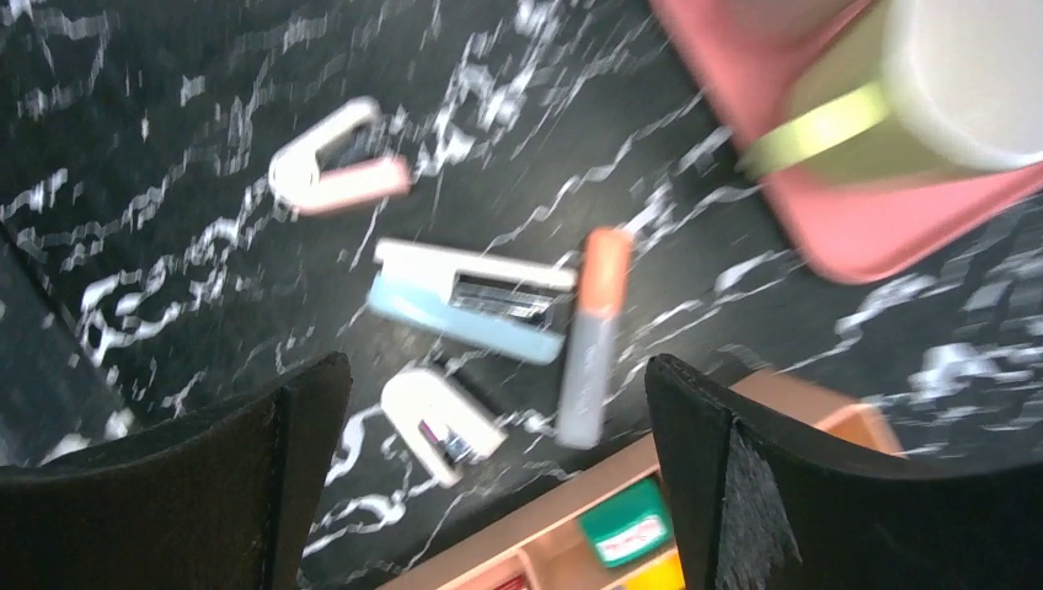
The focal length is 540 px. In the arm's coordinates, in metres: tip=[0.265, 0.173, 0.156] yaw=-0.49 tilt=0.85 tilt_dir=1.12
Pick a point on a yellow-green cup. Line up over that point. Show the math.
Yellow-green cup: pixel (914, 105)
Where the gripper would land: (516, 328)
Offset right in the picture ≈ 0.140 m
Offset up in the picture ≈ 0.082 m
Picture right, in the arm's axes = (cos(yaw), sin(yaw)) = (cos(-0.49), sin(-0.49)) = (0.882, -0.471)
Picture up, in the arm's axes = (-sin(yaw), cos(yaw)) = (0.471, 0.882)
Move = offset right · picture right + offset up · picture up = 0.140 · (0.882, -0.471) + 0.082 · (0.471, 0.882) = (0.162, 0.006) m
Target = tip + move = (0.265, 0.173) + (0.162, 0.006) = (0.427, 0.179) m
Distance to move = √(0.162² + 0.006²) = 0.162 m
Already lined up (within 0.02 m)? 0.162 ≥ 0.02, so no
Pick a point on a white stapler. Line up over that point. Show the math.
White stapler: pixel (443, 424)
Where the gripper would land: (516, 328)
Offset right in the picture ≈ -0.039 m
Offset up in the picture ≈ -0.050 m
Picture right, in the arm's axes = (cos(yaw), sin(yaw)) = (cos(-0.49), sin(-0.49)) = (0.882, -0.471)
Picture up, in the arm's axes = (-sin(yaw), cos(yaw)) = (0.471, 0.882)
Move = offset right · picture right + offset up · picture up = -0.039 · (0.882, -0.471) + (-0.050) · (0.471, 0.882) = (-0.058, -0.026) m
Target = tip + move = (0.265, 0.173) + (-0.058, -0.026) = (0.207, 0.147) m
Distance to move = √((-0.058)² + (-0.026)²) = 0.064 m
Already lined up (within 0.02 m)? 0.064 ≥ 0.02, so no
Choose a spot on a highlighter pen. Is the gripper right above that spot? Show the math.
Highlighter pen: pixel (610, 242)
Where the gripper would land: (516, 328)
Offset right in the picture ≈ 0.049 m
Offset up in the picture ≈ 0.044 m
Picture right, in the arm's axes = (cos(yaw), sin(yaw)) = (cos(-0.49), sin(-0.49)) = (0.882, -0.471)
Picture up, in the arm's axes = (-sin(yaw), cos(yaw)) = (0.471, 0.882)
Move = offset right · picture right + offset up · picture up = 0.049 · (0.882, -0.471) + 0.044 · (0.471, 0.882) = (0.064, 0.016) m
Target = tip + move = (0.265, 0.173) + (0.064, 0.016) = (0.329, 0.189) m
Distance to move = √(0.064² + 0.016²) = 0.066 m
Lined up (within 0.02 m)? 0.066 ≥ 0.02, so no
